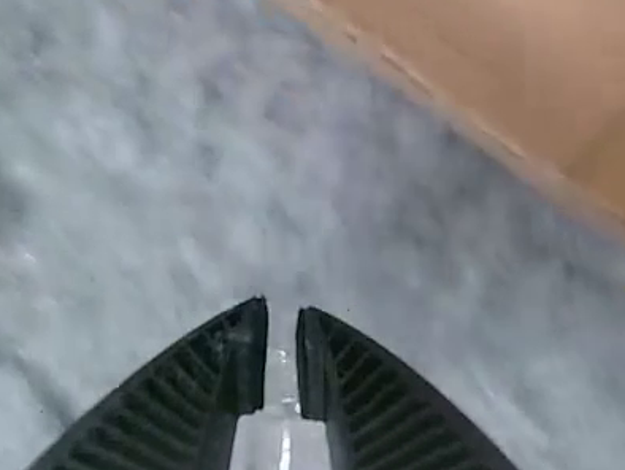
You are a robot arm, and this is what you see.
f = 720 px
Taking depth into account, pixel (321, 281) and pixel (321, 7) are 2.4 in apart.
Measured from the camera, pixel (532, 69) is 5.9 in away.
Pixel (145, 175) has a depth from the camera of 6.2 in.
